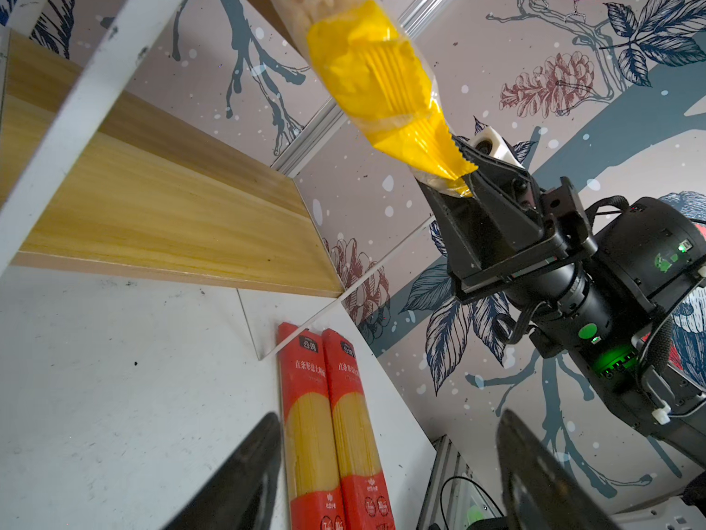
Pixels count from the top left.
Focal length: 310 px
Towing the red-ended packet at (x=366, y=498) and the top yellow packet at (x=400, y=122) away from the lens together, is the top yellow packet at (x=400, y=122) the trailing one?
Yes.

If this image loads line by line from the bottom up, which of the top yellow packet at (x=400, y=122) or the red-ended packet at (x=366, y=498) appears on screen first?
The red-ended packet.

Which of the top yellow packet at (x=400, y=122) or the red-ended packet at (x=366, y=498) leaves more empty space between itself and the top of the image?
The red-ended packet.

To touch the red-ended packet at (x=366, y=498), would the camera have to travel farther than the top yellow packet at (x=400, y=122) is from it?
Yes.

